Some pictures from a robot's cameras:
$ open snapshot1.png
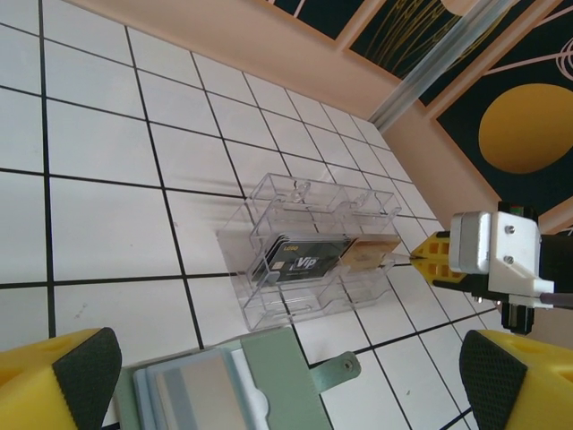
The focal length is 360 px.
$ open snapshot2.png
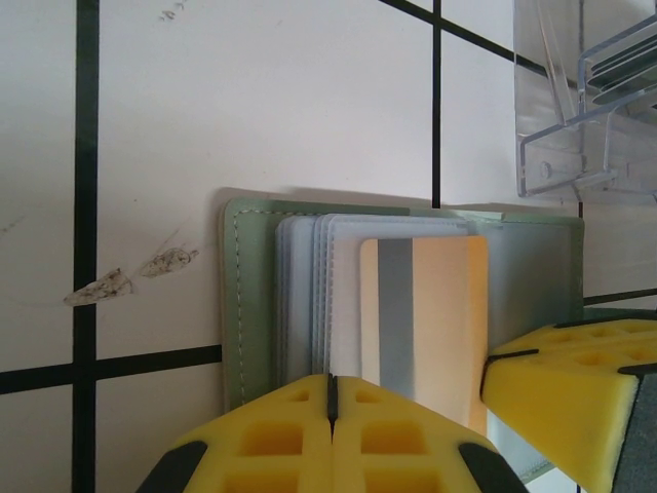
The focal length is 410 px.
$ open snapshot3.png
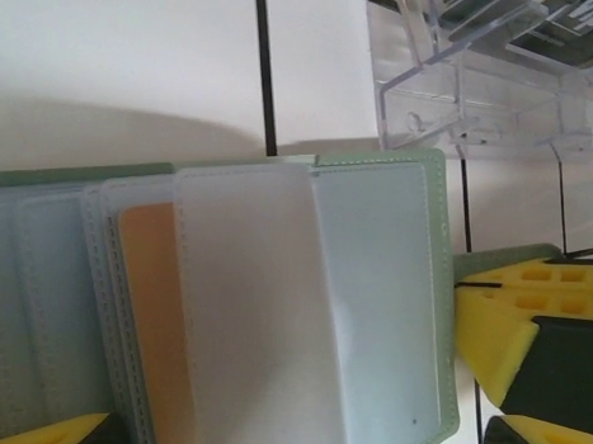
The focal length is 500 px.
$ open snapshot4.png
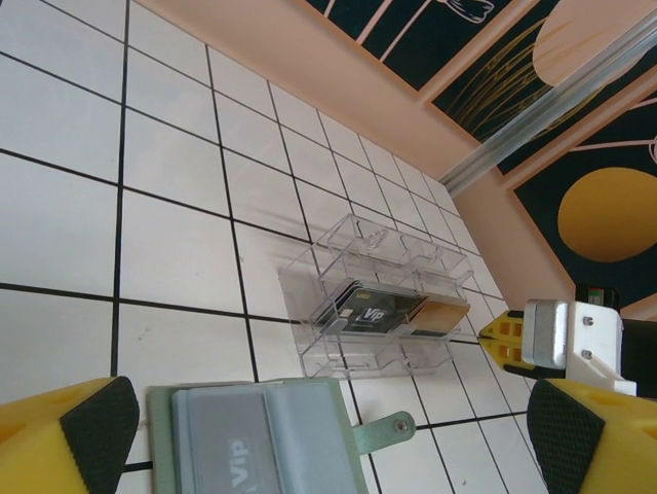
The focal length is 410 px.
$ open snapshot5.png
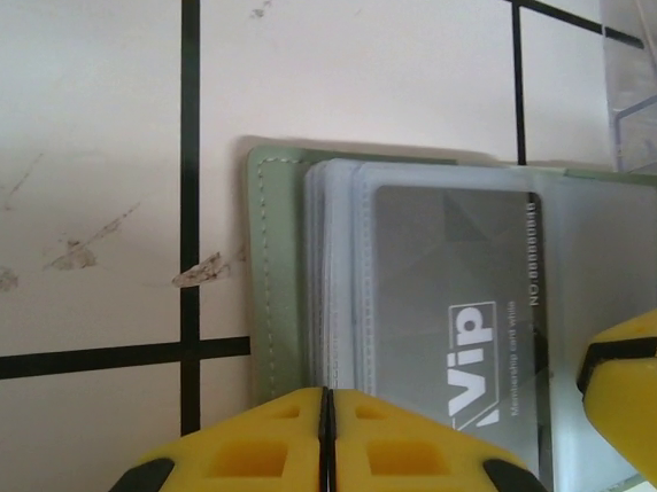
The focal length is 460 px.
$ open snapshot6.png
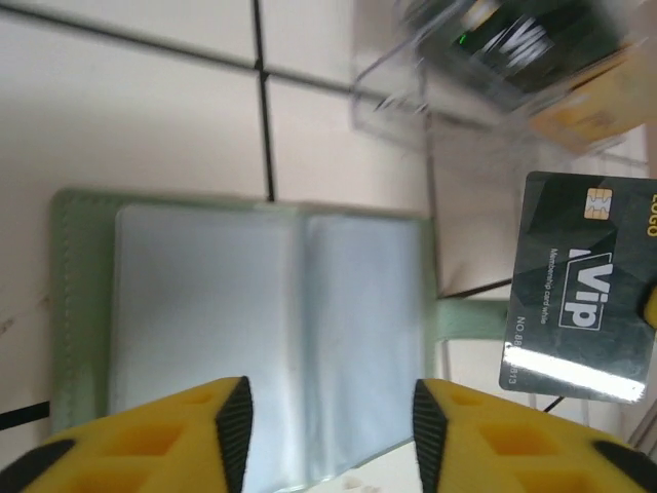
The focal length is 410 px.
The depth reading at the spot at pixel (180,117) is 12.6 centimeters.
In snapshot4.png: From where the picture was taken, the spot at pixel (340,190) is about 55.8 centimeters away.
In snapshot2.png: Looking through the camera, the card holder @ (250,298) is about 9.4 centimeters away.
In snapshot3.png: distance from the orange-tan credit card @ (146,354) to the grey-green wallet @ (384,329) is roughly 8.4 centimeters
